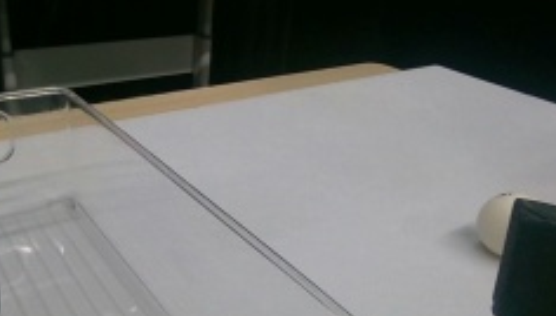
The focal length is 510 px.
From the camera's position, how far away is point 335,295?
282 mm

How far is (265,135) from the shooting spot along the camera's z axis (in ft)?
1.533

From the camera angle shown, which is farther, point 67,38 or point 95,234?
point 67,38

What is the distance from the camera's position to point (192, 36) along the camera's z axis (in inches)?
79.88

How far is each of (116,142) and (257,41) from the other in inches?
69.70

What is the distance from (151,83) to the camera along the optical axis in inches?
80.70

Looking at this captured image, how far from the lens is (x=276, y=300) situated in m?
0.182

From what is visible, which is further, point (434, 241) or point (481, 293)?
point (434, 241)

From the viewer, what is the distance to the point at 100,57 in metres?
1.806

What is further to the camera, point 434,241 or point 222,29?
point 222,29

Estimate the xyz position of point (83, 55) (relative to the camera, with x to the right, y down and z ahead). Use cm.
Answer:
(-69.4, -36.8, 175.5)

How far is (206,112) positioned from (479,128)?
277mm

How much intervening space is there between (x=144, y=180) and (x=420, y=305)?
16.3 centimetres

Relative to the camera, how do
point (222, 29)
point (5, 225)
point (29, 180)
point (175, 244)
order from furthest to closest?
point (222, 29) > point (29, 180) > point (5, 225) > point (175, 244)

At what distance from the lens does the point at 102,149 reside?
0.271 meters

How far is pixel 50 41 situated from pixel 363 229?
5.321ft

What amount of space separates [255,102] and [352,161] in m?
0.147

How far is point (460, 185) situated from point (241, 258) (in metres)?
0.283

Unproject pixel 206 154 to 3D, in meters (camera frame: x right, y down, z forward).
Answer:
(-0.060, -0.003, 0.419)

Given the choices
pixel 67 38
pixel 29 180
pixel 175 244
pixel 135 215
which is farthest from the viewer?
pixel 67 38

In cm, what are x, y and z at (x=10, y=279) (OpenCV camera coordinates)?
(-14.1, 6.4, 24.9)

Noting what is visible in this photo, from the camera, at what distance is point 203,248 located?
0.215 m

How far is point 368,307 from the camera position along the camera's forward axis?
0.279m
